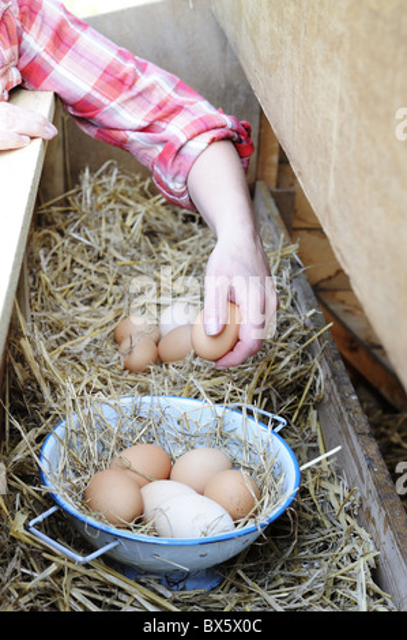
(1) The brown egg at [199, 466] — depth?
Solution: ~1.095 meters
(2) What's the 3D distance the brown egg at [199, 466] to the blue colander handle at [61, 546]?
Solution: ~0.165 meters
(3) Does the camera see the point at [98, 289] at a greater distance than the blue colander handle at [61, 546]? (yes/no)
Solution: Yes
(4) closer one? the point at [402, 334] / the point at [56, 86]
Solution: The point at [402, 334]
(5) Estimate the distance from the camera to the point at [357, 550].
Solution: ~1.080 meters
